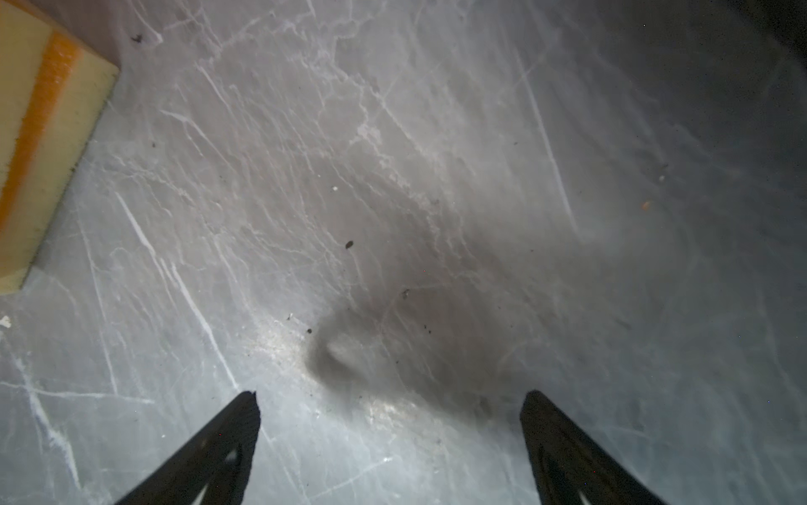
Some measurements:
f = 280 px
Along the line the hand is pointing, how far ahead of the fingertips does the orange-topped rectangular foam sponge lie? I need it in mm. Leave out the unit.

65

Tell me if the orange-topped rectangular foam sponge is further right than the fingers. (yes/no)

no

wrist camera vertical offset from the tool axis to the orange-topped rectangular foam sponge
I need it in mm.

up 78

